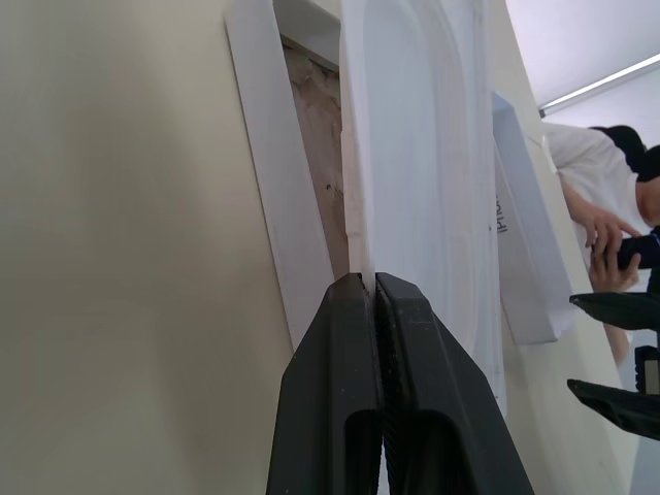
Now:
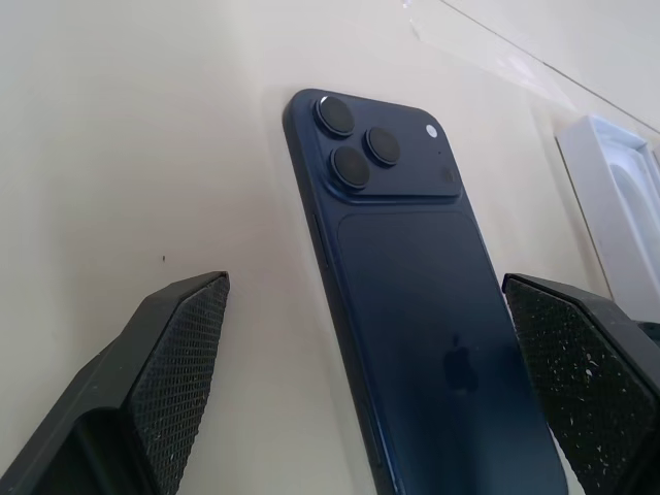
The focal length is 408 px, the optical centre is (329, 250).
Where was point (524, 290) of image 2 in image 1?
on the gripper
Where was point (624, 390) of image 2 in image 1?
on the gripper
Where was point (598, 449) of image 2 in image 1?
on the gripper
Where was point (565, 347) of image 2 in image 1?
on the gripper
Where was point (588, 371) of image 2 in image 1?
on the gripper
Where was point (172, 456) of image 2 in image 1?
on the gripper
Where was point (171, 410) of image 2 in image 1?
on the gripper
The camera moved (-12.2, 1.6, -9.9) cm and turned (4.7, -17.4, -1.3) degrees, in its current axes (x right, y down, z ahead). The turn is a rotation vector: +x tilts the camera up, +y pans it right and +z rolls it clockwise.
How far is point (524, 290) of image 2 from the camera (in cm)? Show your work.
In image 1: it moves with the camera, so can't triangulate
Estimated depth ≈ 9.4 cm
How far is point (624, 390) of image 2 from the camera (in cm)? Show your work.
In image 1: it moves with the camera, so can't triangulate
Estimated depth ≈ 6.0 cm
